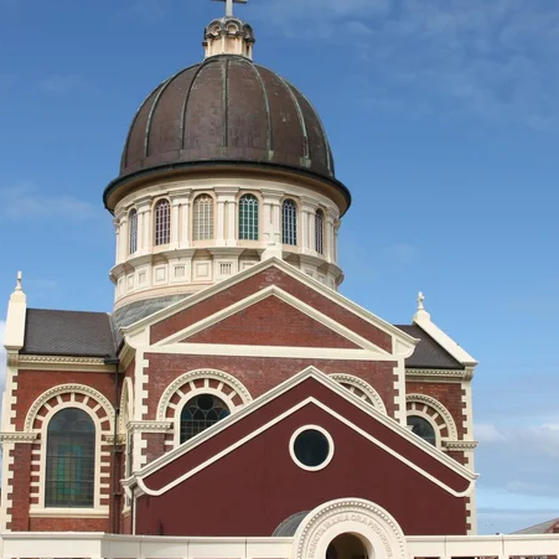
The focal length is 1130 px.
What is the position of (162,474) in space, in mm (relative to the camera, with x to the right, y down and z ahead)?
(-3166, 5287, 30837)

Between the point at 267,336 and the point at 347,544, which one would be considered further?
the point at 267,336

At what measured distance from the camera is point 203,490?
30.8 meters

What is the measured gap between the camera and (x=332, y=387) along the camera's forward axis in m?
32.2

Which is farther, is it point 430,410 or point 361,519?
point 430,410

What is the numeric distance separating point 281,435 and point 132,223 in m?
17.5

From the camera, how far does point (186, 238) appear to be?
44.1 m

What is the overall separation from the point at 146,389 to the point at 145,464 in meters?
2.33

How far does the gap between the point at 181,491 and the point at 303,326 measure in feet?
29.2

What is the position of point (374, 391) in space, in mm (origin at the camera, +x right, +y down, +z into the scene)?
(3183, 3721, 37871)

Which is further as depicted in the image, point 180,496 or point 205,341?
point 205,341

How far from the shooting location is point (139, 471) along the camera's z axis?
100 ft

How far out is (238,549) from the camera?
28992 millimetres

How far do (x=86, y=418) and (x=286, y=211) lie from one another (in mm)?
11616

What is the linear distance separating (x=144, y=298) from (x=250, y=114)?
855cm

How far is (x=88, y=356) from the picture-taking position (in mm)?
40891

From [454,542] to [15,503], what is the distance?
634 inches

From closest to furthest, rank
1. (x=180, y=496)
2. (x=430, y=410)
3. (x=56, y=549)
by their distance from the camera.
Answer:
(x=56, y=549) → (x=180, y=496) → (x=430, y=410)

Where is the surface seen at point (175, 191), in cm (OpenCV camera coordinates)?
(-412, -348, 4488)

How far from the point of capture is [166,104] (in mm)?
46612

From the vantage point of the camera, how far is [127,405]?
38403 mm

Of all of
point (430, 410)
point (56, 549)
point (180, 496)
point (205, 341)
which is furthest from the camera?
point (430, 410)

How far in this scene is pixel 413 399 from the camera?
43.2 meters
